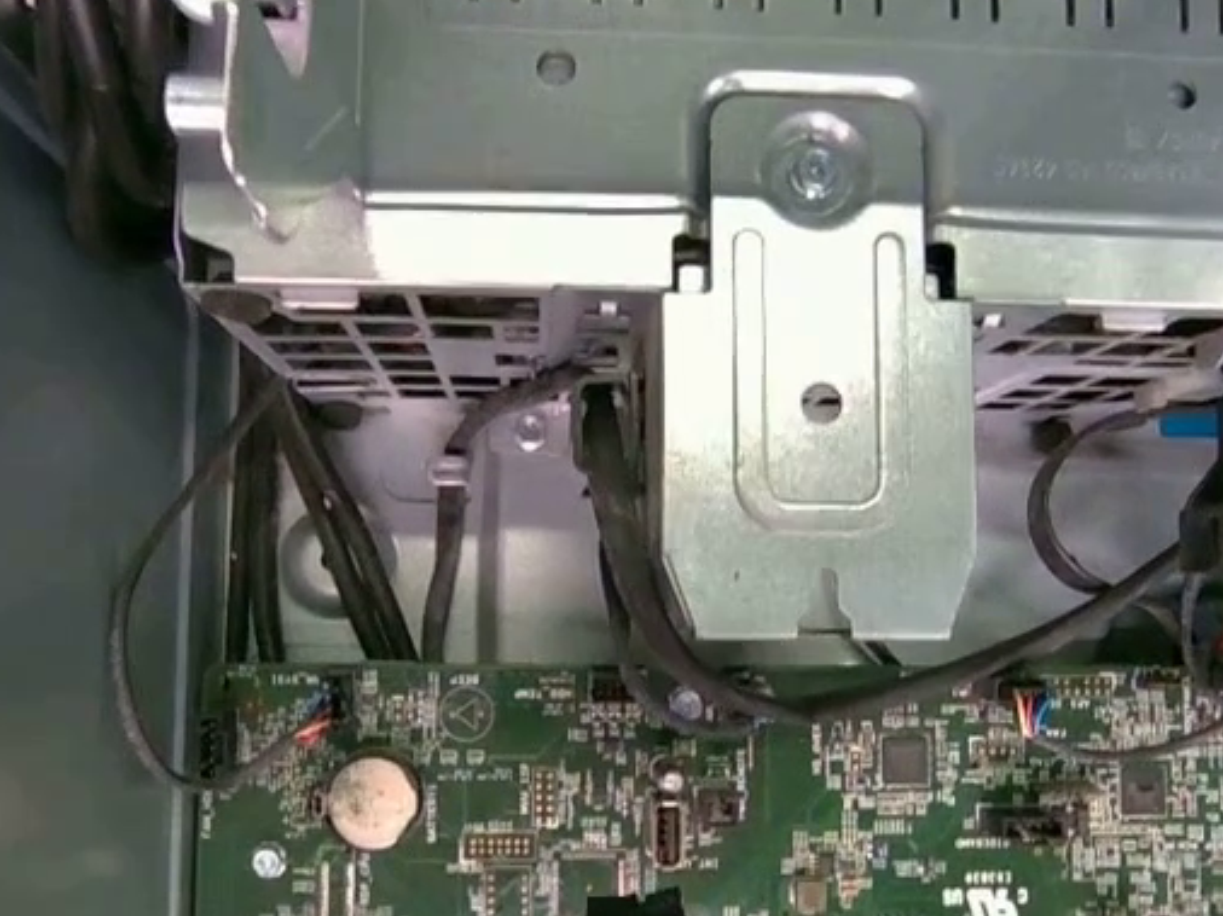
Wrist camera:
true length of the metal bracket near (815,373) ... 0.084 m
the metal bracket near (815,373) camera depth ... 0.145 m
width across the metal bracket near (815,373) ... 0.048 m
